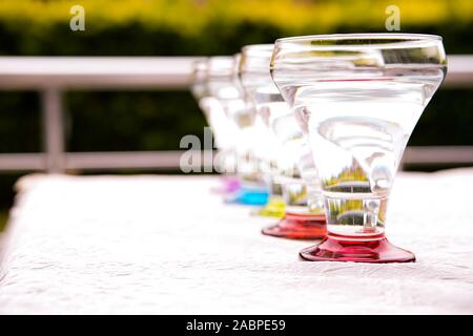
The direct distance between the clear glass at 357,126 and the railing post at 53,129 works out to 176 centimetres.
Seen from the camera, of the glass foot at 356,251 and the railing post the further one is the railing post.
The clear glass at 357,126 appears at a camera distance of 77 centimetres.
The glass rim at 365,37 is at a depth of 76 centimetres.
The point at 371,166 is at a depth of 78 centimetres.
